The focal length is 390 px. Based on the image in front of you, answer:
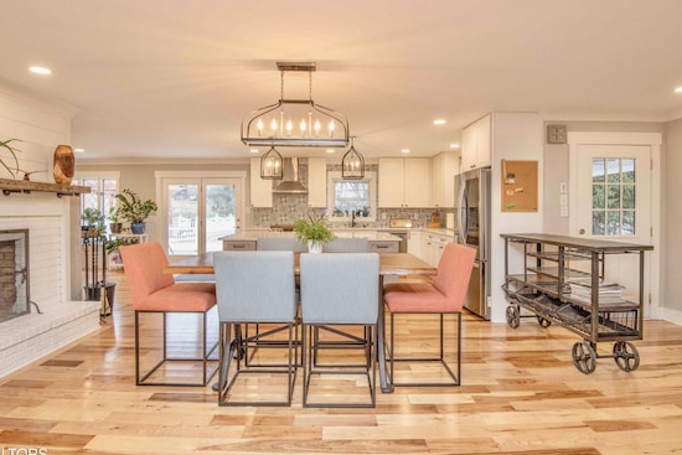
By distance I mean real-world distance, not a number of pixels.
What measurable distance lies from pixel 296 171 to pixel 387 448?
18.1 feet

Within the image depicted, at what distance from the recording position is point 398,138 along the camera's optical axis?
5.40m

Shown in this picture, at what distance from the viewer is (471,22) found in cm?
210

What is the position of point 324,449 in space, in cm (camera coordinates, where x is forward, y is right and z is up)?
(200, -8, -111)

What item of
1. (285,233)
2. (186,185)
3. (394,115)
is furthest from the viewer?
(186,185)

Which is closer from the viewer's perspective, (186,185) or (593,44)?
(593,44)

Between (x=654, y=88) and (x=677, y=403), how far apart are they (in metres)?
2.47

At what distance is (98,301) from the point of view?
3.89 meters

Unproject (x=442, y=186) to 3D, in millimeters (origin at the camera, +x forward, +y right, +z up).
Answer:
(6652, 1706, 699)

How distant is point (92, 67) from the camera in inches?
106

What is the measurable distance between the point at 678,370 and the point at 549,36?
2629 millimetres

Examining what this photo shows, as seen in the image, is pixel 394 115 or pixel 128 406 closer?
pixel 128 406

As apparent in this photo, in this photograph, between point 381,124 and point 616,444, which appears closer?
point 616,444

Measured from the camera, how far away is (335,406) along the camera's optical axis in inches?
95.1

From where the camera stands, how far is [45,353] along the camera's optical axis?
3.15 m

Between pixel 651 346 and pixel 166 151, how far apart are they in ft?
22.5

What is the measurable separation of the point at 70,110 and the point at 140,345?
94.3 inches

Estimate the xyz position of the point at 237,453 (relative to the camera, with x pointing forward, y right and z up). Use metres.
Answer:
(1.97, -0.51, -1.11)

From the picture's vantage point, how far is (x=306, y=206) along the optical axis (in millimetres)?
7310

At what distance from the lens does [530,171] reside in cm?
414

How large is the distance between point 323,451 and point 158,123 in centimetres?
396

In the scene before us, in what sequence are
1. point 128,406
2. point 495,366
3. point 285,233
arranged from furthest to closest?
point 285,233 → point 495,366 → point 128,406

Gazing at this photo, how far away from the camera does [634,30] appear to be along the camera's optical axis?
2.21m
